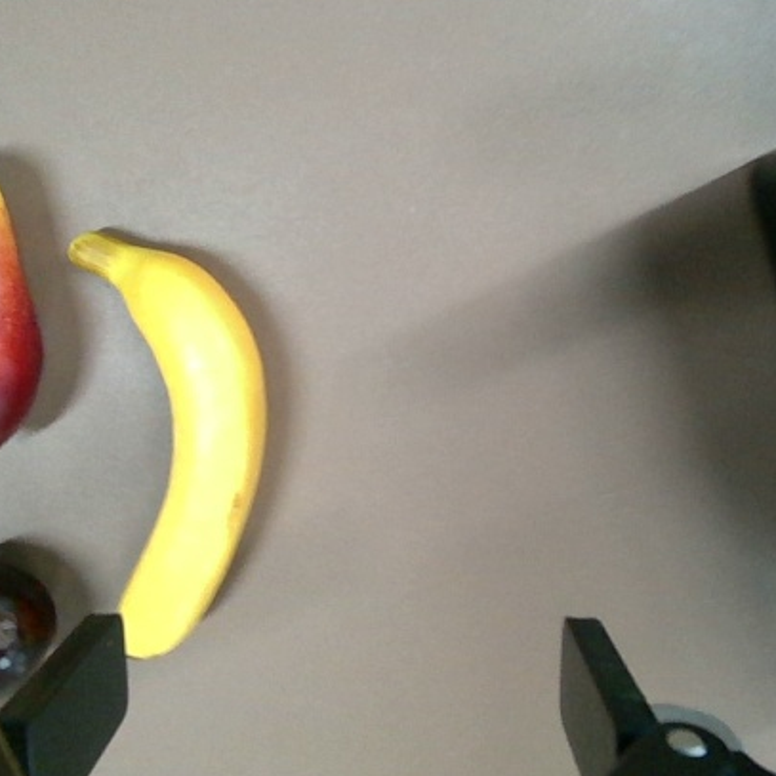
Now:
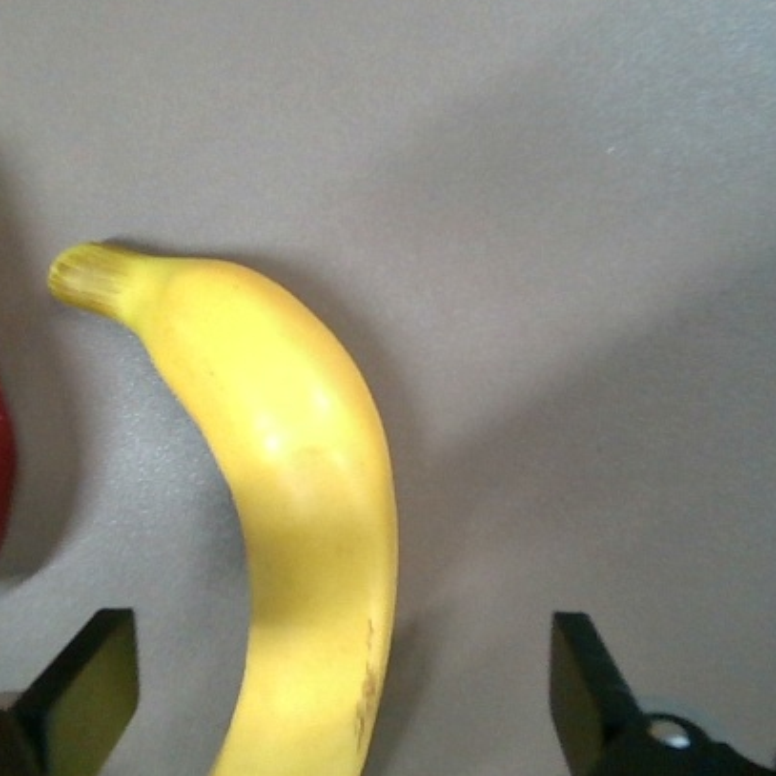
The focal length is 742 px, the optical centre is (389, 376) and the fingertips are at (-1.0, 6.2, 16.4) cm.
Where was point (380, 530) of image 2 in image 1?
[250, 418]
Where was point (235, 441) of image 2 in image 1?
[171, 361]
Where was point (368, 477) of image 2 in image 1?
[245, 388]
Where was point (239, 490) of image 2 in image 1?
[172, 389]
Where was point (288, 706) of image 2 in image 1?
[190, 508]
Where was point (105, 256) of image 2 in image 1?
[103, 243]
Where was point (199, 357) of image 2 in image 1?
[155, 311]
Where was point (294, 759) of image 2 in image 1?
[192, 539]
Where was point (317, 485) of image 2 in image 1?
[215, 390]
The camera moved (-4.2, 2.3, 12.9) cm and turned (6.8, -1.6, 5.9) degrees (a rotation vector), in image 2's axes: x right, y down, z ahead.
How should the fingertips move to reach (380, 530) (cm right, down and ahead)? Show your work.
In image 1: (250, 418)
Lens distortion: small
Corrected for the turn = (250, 418) rotated by (-6.8, 1.6, -5.9) degrees = (279, 520)
Parallax in x = 279 - 380 = -101 px
Pixels from centre = 279 - 389 = -110 px
Depth = (focal length * move right - pixels from centre * move ahead) / parallax = (742 * (-4.2) - (-110) * 12.9) / (-101) = (-3116.4 - (-1419)) / (-101) = -1697.4 / (-101) = 16.8 cm
Right of the camera = (x - centre x) * depth / focal length = (380 - 389) * 16.8 / 742 = -0.2 cm
Down from the camera = (y - centre y) * depth / focal length = (530 - 376) * 16.8 / 742 = 3.5 cm
From the fingertips = (right, down, depth) - fingertips = (-0.2, 3.5, 16.8) - (-1.0, 6.2, 16.4) = (0.8, -2.7, 0.4) cm
Between the fingers? no
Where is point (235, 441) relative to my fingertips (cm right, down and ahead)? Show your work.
In image 1: (171, 361)
Lens distortion: small
Corrected for the turn = (171, 361) rotated by (-6.8, 1.6, -5.9) degrees = (196, 470)
Parallax in x = 196 - 235 = -39 px
Pixels from centre = 196 - 389 = -193 px
Depth = (focal length * move right - pixels from centre * move ahead) / parallax = (742 * (-4.2) - (-193) * 12.9) / (-39) = (-3116.4 - (-2489.7)) / (-39) = -626.7 / (-39) = 16.1 cm
Right of the camera = (x - centre x) * depth / focal length = (235 - 389) * 16.1 / 742 = -3.3 cm
Down from the camera = (y - centre y) * depth / focal length = (441 - 376) * 16.1 / 742 = 1.4 cm
From the fingertips = (right, down, depth) - fingertips = (-3.3, 1.4, 16.1) - (-1.0, 6.2, 16.4) = (-2.3, -4.8, -0.3) cm
Between the fingers? no
